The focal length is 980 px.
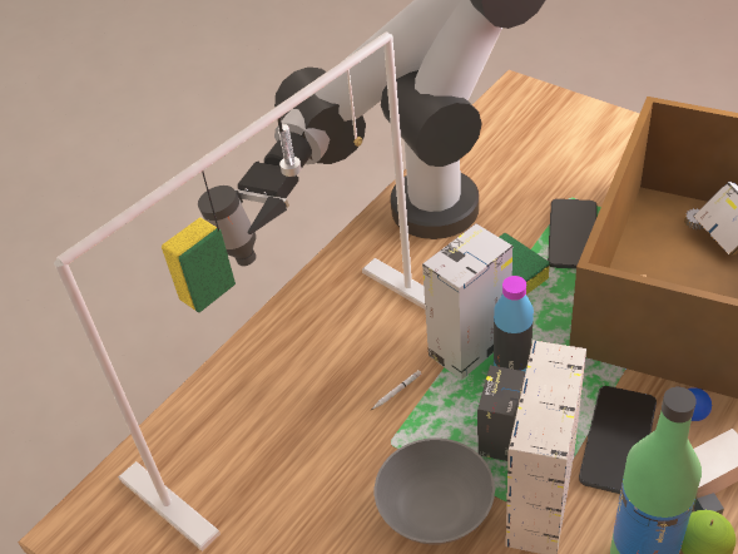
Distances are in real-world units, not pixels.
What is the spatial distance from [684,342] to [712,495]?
0.646 ft

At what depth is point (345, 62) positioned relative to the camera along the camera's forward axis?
1108mm

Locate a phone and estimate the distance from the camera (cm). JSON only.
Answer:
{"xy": [614, 435], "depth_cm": 124.0}

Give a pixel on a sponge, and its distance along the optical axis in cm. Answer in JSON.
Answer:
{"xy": [198, 265], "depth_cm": 107.4}

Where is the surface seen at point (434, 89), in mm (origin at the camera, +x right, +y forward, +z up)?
(92, 1381, 263)

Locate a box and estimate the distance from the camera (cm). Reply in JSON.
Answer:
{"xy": [465, 298], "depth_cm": 122.8}

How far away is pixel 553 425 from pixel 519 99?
0.881 metres

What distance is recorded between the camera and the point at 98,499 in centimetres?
125.5

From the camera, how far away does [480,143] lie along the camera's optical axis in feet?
5.532

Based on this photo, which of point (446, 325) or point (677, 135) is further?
point (677, 135)

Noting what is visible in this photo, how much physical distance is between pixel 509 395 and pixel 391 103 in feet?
1.264

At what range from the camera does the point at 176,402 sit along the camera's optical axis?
4.435 ft

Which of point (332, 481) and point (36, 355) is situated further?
point (36, 355)

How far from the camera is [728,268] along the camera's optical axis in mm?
1429

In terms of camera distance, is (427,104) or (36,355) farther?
(36,355)

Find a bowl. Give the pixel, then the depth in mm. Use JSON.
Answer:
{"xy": [434, 490], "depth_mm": 1214}

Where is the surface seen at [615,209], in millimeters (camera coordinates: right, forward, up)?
(344, 1357, 93)

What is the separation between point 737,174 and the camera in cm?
147.5

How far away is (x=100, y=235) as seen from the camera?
3.094ft

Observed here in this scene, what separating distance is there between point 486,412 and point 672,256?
0.463 m

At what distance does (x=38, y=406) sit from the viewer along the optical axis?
2584 millimetres
